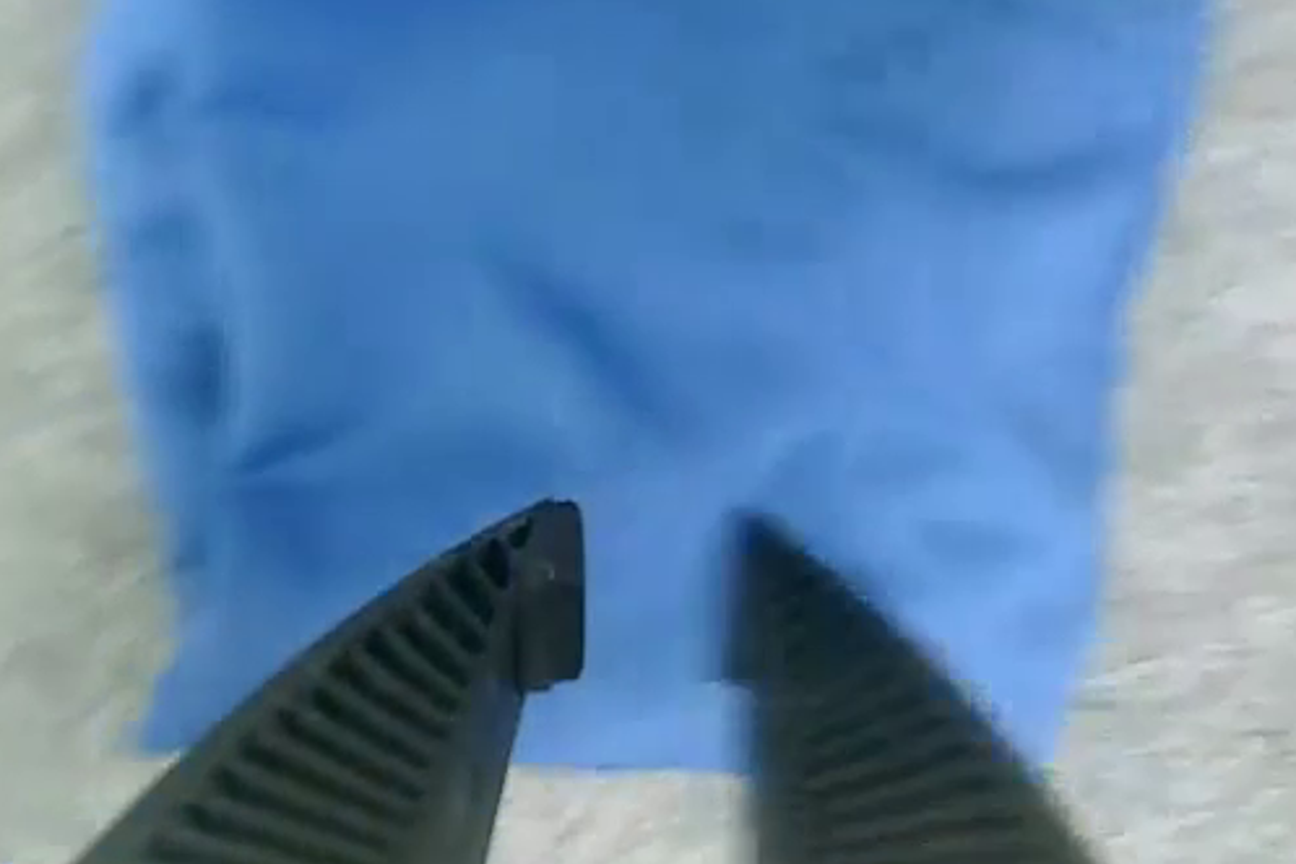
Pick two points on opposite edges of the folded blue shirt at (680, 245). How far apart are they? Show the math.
Real size ~ 16.7 cm
Edge pixels: (105, 245), (1146, 245)
Size in the image = 1146 - 105 = 1041 px
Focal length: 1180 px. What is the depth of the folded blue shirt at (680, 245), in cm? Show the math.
Depth = focal length * real size / size in the image = 1180 * 16.7 / 1041 = 18.9 cm
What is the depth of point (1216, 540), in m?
0.222
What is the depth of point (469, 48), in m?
0.178
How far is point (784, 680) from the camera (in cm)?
10.3
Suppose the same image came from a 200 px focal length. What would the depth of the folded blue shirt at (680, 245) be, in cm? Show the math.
Depth = focal length * real size / size in the image = 200 * 16.7 / 1041 = 3.2 cm
